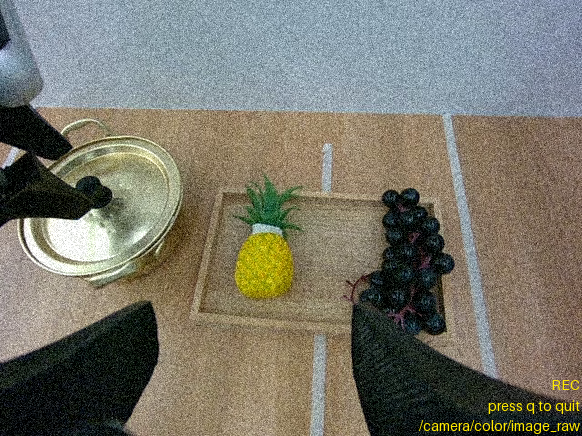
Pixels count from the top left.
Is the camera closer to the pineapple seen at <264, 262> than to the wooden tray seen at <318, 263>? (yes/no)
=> Yes
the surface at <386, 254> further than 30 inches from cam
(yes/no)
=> No
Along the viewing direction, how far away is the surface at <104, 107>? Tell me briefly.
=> Roughly 20.9 inches.
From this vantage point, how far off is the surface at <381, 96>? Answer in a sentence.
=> The surface at <381, 96> sits about 18.6 inches away.
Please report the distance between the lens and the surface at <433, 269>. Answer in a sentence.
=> Its depth is about 13.5 inches.
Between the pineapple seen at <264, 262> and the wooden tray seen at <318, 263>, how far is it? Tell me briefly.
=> About 3.2 inches, straight-line.
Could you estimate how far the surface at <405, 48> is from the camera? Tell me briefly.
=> Somewhere near 15.9 inches.
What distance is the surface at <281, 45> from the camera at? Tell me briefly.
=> Depth: 16.3 inches.
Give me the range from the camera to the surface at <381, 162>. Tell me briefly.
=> Estimated at 18.1 inches.
